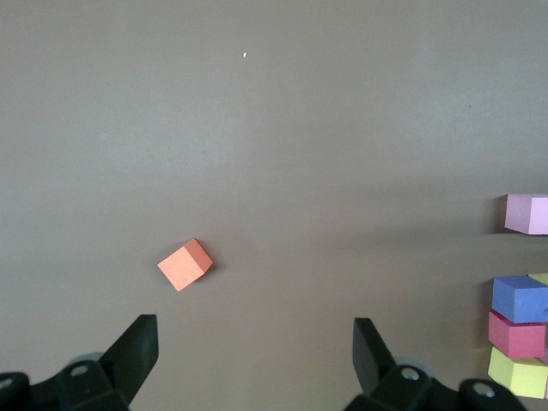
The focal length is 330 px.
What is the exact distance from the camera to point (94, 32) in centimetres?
58.7

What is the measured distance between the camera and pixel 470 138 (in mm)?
582

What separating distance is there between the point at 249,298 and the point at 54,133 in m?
0.477

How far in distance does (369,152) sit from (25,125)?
0.634m

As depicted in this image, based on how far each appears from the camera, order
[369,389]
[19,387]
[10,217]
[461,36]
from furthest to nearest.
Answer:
1. [10,217]
2. [461,36]
3. [369,389]
4. [19,387]

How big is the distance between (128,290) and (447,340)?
63.1 centimetres

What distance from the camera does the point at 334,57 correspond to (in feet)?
1.885

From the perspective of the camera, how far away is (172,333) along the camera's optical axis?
0.659 meters

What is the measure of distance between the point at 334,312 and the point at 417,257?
18.7 centimetres

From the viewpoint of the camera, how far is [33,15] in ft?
1.931

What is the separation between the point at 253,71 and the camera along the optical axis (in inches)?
23.00

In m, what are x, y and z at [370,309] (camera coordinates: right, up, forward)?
(0.185, -0.199, 0.633)

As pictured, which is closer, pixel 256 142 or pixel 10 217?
pixel 256 142

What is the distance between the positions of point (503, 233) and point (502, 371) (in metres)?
0.255

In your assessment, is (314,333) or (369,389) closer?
(369,389)

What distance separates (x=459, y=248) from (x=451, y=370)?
24.6 cm

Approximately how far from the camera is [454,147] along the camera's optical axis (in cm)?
58.5

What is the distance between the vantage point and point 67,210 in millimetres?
635

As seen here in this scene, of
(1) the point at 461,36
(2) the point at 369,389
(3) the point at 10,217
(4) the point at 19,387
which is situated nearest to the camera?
(4) the point at 19,387

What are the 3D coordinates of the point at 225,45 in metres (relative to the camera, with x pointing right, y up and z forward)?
(-0.084, 0.279, 0.580)

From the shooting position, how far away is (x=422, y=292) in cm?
62.4

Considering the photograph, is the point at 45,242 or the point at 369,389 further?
the point at 45,242

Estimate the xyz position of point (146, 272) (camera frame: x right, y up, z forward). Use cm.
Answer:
(-24.7, -12.9, 64.4)
